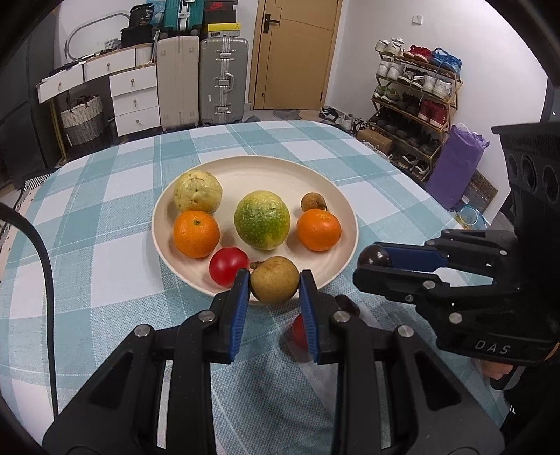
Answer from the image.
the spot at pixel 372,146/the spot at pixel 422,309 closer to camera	The spot at pixel 422,309.
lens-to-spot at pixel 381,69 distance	1.33m.
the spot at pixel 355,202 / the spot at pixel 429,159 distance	1.55m.
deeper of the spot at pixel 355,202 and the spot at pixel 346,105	The spot at pixel 346,105.
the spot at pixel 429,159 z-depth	1.30m.
